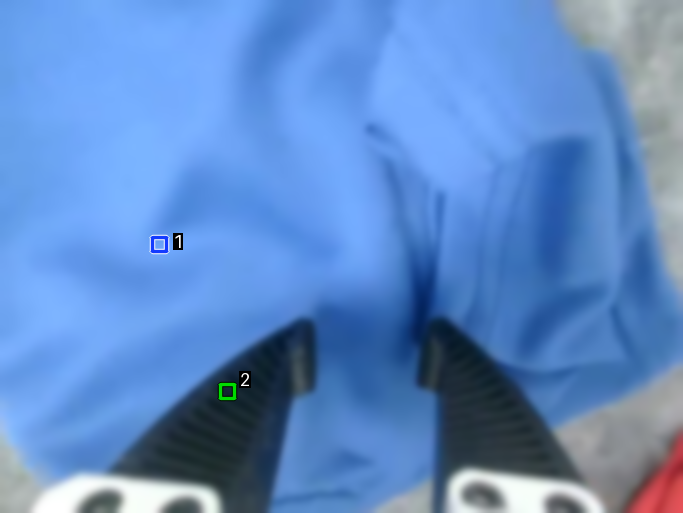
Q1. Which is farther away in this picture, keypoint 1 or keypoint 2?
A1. keypoint 1

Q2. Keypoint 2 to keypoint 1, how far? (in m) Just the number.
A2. 0.046

